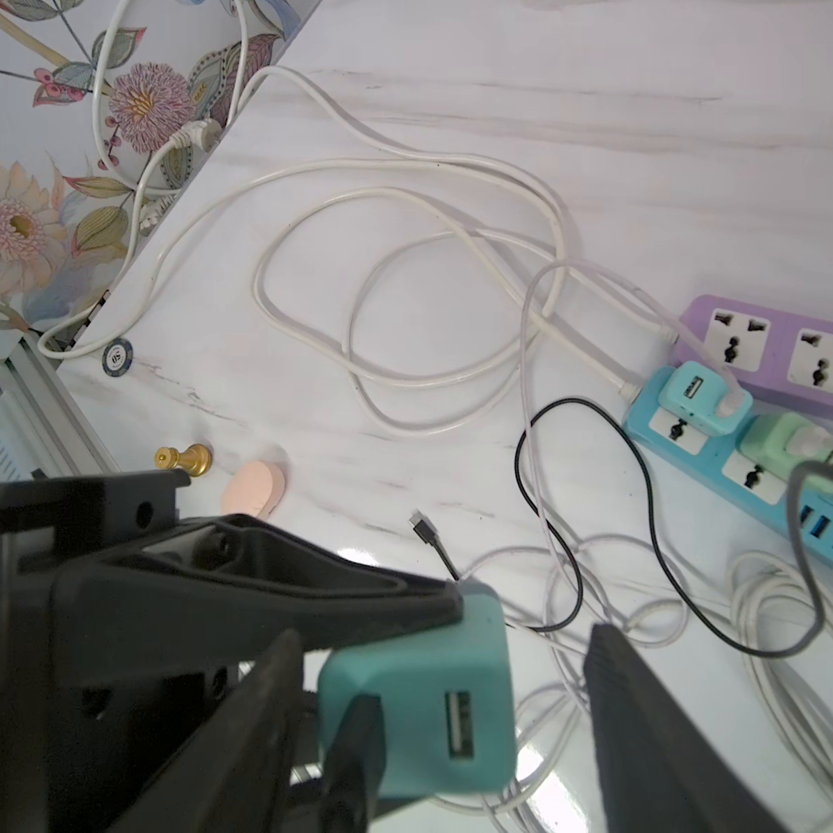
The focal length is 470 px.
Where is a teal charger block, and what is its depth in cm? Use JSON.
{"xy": [436, 678], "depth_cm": 9.4}
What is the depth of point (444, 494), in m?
0.374
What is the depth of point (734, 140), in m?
0.350
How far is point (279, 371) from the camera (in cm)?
43.8
